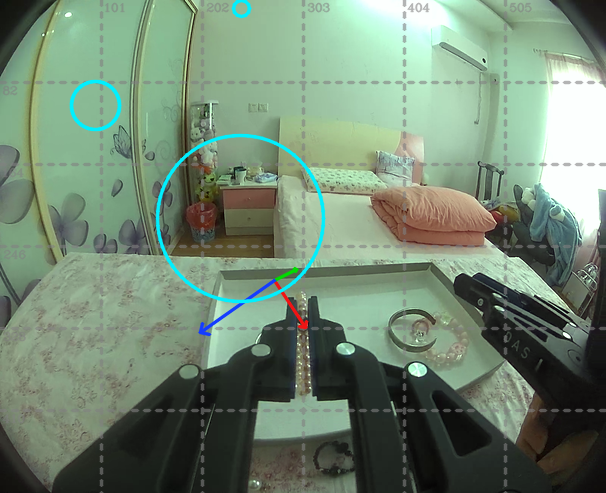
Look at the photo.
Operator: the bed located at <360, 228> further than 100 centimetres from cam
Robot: Yes
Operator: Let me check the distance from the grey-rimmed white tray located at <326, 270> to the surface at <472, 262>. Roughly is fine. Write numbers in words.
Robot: Thirty-six centimetres
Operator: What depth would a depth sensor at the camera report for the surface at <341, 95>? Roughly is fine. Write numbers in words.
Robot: One hundred seventy-eight centimetres
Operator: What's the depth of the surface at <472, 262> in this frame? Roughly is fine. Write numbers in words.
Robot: Forty-one centimetres
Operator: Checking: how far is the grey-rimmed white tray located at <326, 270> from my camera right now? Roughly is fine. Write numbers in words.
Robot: Thirty-one centimetres
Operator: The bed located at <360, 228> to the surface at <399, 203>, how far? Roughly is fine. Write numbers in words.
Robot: Twenty-five centimetres
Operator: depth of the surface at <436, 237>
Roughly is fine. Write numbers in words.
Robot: One hundred ten centimetres
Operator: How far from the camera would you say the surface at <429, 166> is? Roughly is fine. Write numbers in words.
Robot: Two hundred twenty-one centimetres
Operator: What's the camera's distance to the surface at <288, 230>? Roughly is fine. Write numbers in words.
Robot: One hundred nineteen centimetres
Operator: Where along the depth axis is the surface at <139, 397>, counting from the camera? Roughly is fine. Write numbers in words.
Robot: Fifteen centimetres
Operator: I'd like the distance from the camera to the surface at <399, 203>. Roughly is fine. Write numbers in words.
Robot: One hundred sixteen centimetres
